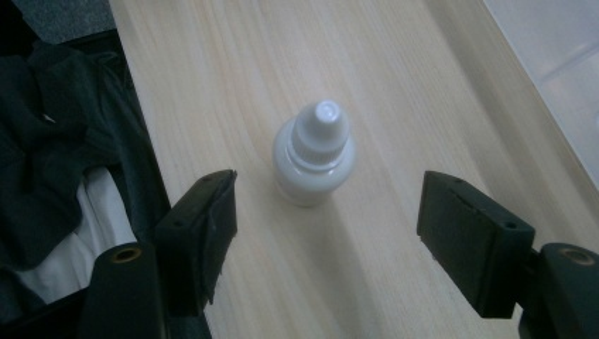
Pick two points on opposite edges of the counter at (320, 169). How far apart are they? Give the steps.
Real size ~ 22.6 cm
Endpoints: (160, 169), (579, 169)
Size in pixels = 579 - 160 = 419 px
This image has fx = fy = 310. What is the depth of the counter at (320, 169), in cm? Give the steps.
Distance from the camera = focal length * real size / size in pixels = 310 * 22.6 / 419 = 16.7 cm
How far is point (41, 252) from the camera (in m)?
0.19
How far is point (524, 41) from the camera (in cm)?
18.4
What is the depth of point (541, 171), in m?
0.17
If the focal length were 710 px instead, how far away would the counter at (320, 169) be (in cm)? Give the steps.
Distance from the camera = focal length * real size / size in pixels = 710 * 22.6 / 419 = 38.3 cm
